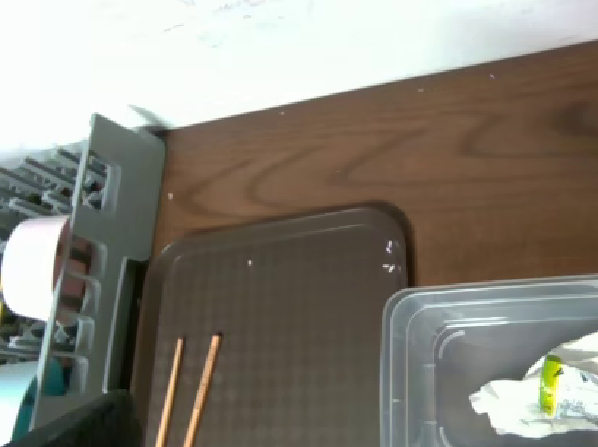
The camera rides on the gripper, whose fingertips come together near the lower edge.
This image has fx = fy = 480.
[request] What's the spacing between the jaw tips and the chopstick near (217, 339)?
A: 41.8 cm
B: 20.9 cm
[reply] A
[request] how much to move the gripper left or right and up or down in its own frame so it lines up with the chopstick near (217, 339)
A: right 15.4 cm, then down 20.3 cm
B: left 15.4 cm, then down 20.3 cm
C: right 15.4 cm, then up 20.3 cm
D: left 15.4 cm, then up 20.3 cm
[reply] B
